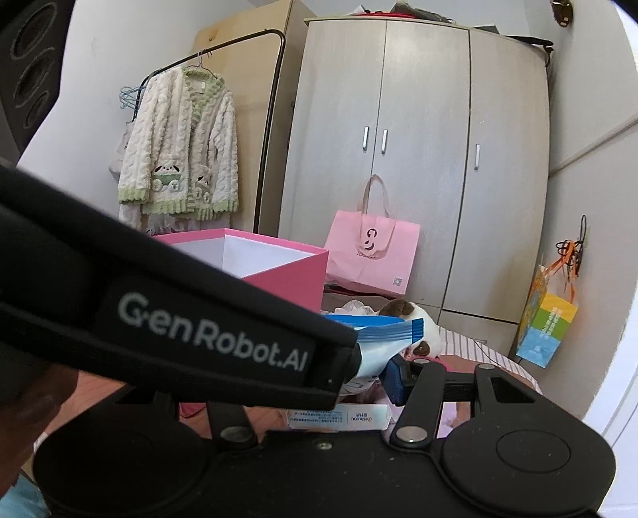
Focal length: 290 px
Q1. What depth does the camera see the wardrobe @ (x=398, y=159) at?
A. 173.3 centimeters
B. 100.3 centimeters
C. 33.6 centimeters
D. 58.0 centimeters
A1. B

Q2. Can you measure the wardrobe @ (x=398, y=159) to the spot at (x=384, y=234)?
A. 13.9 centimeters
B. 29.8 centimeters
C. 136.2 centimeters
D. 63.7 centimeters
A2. B

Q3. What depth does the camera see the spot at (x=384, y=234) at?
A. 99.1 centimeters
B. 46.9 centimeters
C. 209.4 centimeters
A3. A

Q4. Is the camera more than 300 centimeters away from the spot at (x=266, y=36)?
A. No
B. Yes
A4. A

